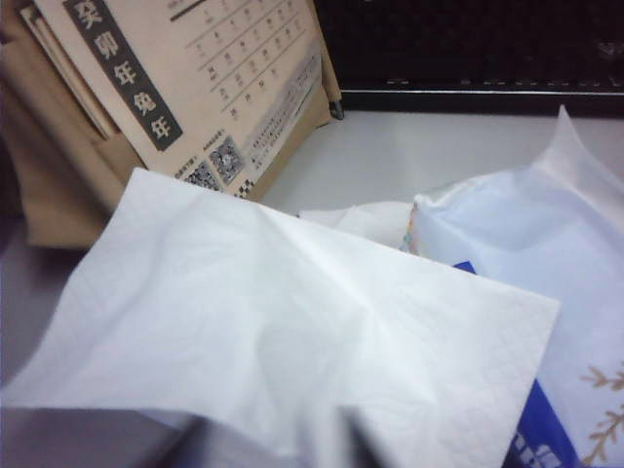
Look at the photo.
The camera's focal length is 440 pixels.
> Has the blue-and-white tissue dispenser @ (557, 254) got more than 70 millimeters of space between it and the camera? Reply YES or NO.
YES
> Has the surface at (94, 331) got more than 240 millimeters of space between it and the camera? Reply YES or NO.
NO
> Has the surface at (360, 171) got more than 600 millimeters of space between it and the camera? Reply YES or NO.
NO
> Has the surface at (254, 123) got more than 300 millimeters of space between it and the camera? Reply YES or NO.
NO
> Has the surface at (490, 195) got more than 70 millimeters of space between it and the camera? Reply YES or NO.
YES
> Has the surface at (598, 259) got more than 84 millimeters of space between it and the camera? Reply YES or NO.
YES
